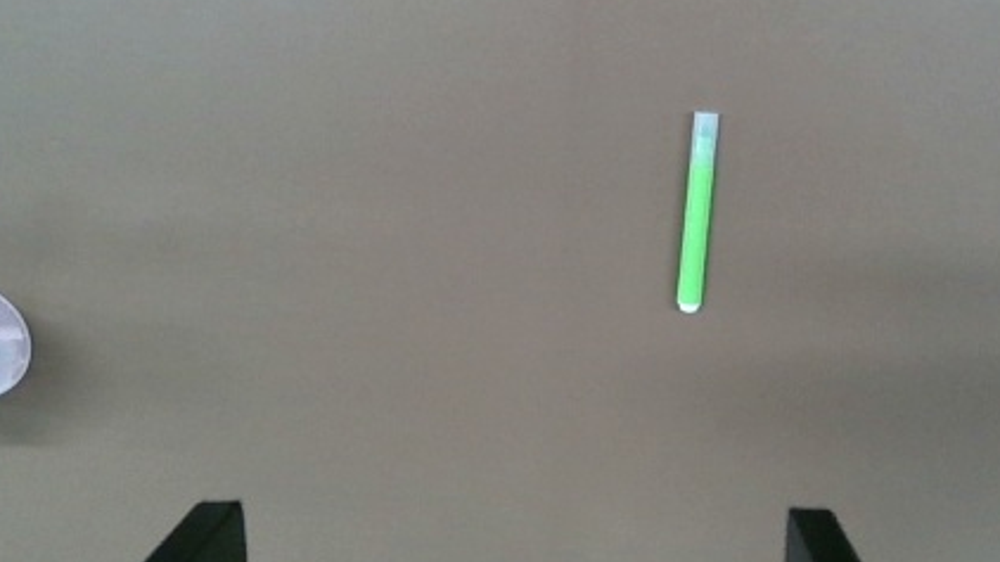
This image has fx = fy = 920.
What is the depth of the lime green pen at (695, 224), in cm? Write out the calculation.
Actual span ≈ 13.1 cm
Edges: (688, 312), (706, 111)
Span in pixels = √((706 - 688)² + (312 - 111)²) = 202 px
Depth = focal length × actual span / span in pixels = 920 × 13.1 / 202 = 59.7 cm
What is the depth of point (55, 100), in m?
0.59
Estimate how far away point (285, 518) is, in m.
0.64
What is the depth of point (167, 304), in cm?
61.3
